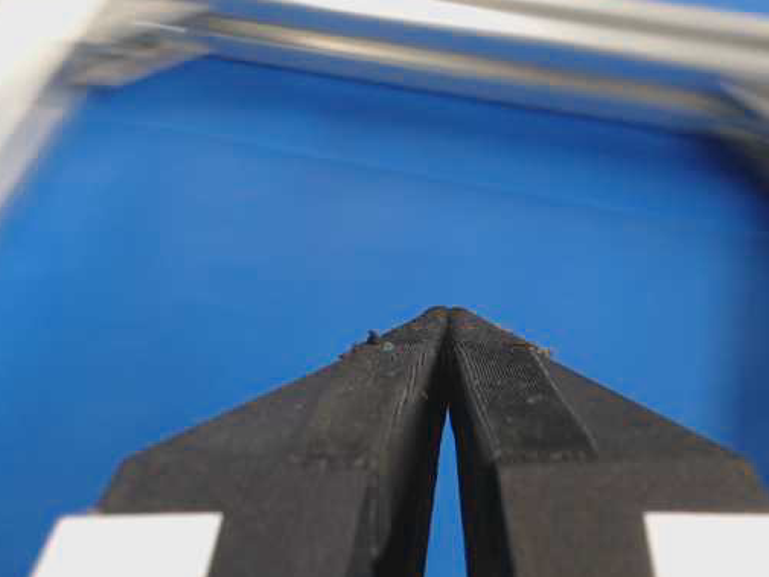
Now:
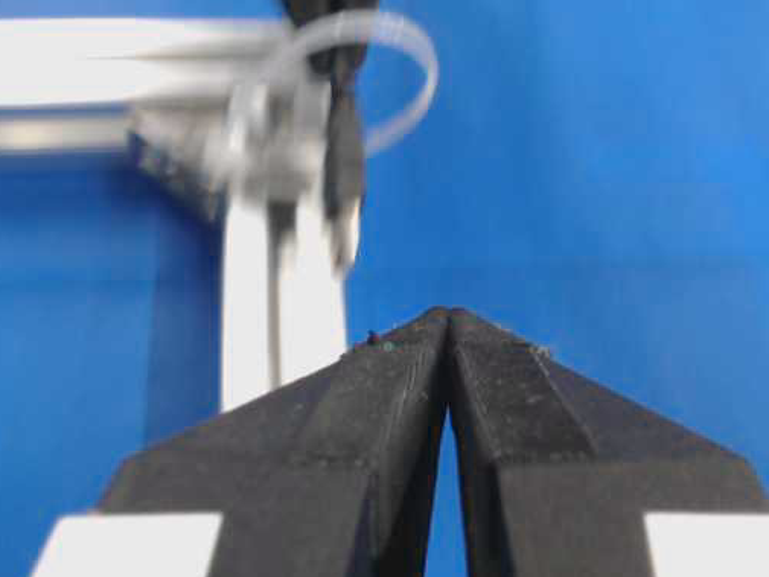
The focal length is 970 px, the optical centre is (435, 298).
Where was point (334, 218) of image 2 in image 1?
out of view
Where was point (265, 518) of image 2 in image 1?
on the gripper
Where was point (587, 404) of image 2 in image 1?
on the gripper
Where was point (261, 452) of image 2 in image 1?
on the gripper
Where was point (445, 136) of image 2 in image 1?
out of view
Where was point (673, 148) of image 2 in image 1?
out of view
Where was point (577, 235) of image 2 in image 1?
out of view
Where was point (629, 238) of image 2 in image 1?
out of view
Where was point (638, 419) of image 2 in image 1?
on the gripper
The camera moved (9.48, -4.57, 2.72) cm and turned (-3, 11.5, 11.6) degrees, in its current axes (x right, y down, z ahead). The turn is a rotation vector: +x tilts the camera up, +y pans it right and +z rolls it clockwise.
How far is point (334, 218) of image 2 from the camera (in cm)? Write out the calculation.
Same point in image 1: out of view, so can't triangulate
Depth: about 22.5 cm
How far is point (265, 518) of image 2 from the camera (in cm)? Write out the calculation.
Same point in image 1: it moves with the camera, so can't triangulate
Depth: about 7.0 cm
